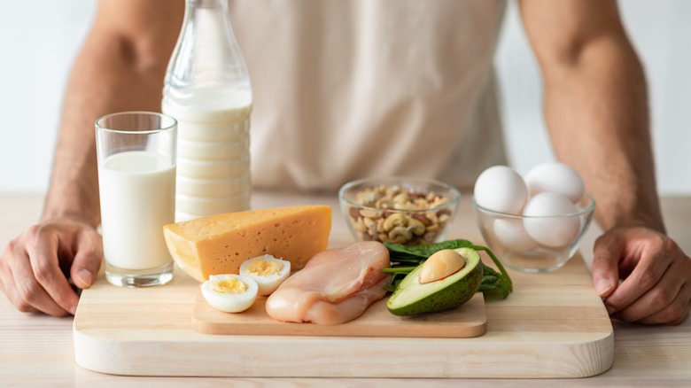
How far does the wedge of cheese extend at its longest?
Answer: Approximately 138 mm.
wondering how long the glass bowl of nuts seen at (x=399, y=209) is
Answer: Approximately 106 mm.
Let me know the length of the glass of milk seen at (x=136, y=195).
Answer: Approximately 147 mm.
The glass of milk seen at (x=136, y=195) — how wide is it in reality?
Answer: Approximately 61 mm.
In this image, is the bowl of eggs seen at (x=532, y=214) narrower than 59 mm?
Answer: Nope.
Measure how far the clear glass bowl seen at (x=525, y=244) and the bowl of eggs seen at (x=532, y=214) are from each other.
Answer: Approximately 32 mm.
